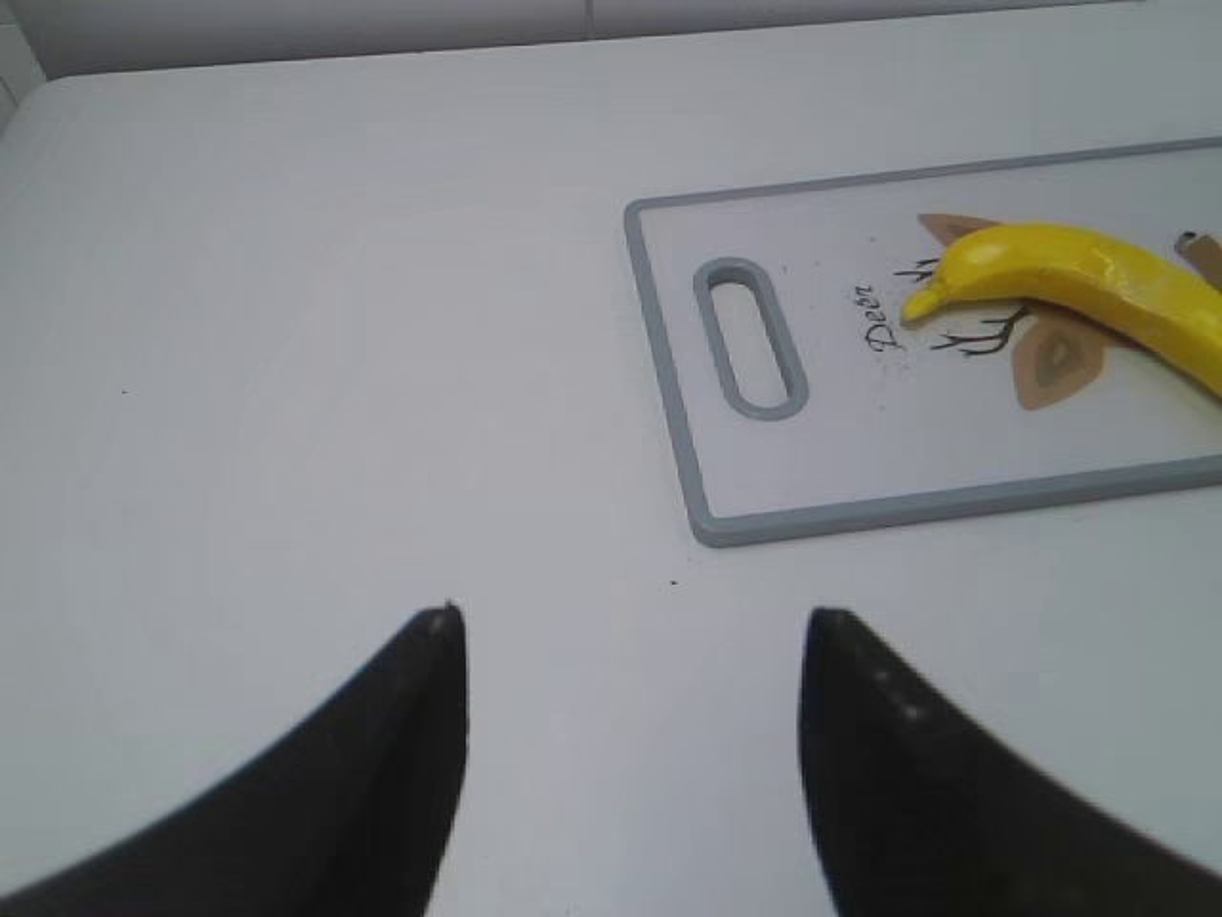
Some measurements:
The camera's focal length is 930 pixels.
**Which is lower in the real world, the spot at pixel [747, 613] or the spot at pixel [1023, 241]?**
the spot at pixel [747, 613]

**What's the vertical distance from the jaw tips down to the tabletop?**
8.7in

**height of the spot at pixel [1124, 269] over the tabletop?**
1.4in

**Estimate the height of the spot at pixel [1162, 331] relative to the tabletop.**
1.0in

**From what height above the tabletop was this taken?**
13.2in

